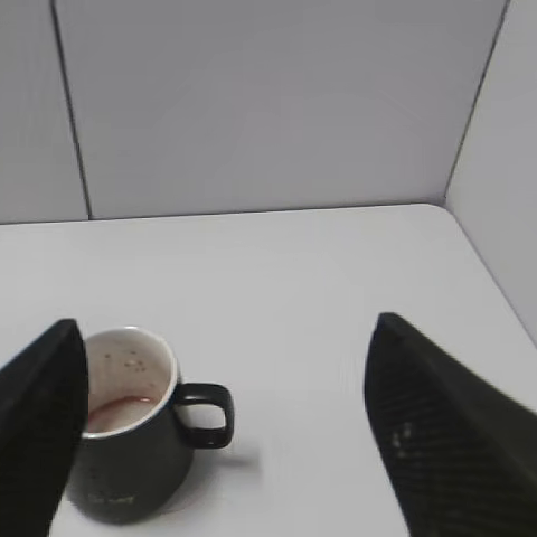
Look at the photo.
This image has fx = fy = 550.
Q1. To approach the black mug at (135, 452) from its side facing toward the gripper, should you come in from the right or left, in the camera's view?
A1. right

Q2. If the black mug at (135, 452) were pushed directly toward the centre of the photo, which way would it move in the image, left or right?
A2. right

